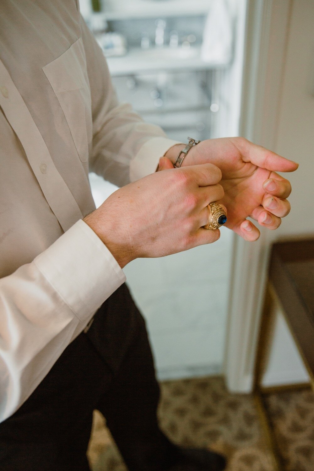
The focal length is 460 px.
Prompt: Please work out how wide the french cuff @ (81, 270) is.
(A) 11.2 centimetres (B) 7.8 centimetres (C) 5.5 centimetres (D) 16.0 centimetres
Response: B

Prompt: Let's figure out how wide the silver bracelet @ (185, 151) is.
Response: 0.9 centimetres.

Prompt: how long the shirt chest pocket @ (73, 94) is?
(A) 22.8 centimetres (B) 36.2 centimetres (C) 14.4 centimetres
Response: C

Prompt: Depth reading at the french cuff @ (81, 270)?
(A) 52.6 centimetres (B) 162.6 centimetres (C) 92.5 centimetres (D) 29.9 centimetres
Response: A

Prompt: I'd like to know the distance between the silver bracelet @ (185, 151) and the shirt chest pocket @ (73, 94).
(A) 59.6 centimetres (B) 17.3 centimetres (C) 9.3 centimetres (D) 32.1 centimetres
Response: B

